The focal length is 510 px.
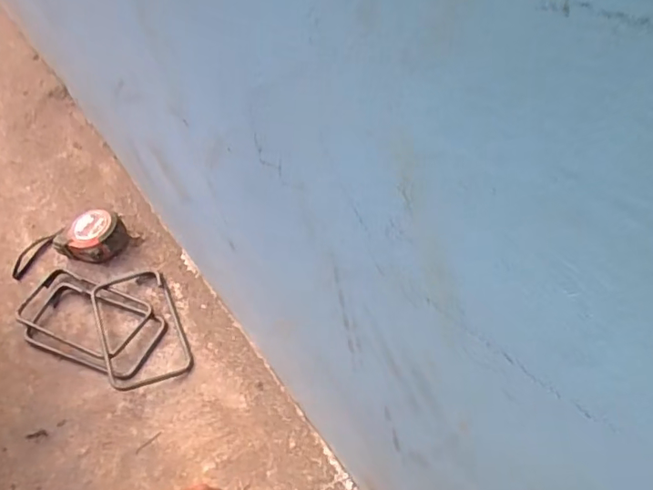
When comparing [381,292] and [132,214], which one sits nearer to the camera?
[381,292]

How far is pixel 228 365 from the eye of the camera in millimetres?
524

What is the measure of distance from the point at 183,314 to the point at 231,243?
203mm

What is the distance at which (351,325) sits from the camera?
10.49 inches

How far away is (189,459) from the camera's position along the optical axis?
46.5cm

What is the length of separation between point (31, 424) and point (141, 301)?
15.8 cm

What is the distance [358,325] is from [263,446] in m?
0.264

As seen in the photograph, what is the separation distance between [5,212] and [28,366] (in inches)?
10.53

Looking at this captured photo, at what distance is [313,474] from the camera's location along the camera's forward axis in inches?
17.47

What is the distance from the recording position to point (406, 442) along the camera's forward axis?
28.2 centimetres

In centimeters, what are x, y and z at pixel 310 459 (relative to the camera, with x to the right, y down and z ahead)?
(-1.4, 19.0, 45.2)

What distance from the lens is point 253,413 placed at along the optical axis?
0.489m

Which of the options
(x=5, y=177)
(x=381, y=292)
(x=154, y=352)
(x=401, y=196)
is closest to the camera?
(x=401, y=196)

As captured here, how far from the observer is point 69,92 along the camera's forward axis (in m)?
0.845

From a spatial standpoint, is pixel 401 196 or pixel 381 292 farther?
pixel 381 292

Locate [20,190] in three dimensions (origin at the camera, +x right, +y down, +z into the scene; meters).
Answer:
(-0.431, -0.076, 0.718)

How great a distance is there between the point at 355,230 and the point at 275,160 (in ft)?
0.224

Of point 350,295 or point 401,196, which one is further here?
point 350,295

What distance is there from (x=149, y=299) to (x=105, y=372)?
9.5 centimetres

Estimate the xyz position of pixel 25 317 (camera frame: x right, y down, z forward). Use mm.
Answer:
(-342, 82, 580)

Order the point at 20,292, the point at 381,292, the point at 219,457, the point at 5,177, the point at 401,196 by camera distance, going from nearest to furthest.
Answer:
the point at 401,196 < the point at 381,292 < the point at 219,457 < the point at 20,292 < the point at 5,177

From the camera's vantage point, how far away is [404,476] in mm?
313

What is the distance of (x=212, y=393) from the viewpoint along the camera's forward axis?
1.660ft
